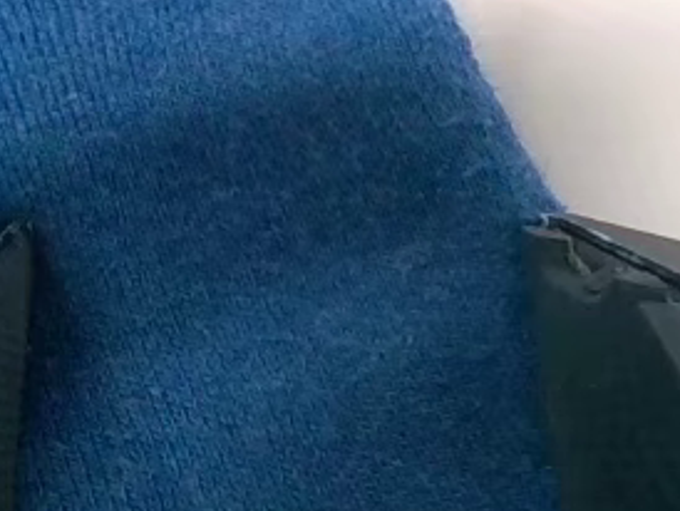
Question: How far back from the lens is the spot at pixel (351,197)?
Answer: It's roughly 9.9 cm from the lens.

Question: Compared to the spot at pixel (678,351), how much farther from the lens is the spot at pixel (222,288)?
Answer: 2.1 cm more distance.

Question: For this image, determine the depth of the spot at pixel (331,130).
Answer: It's roughly 9.8 cm from the lens.

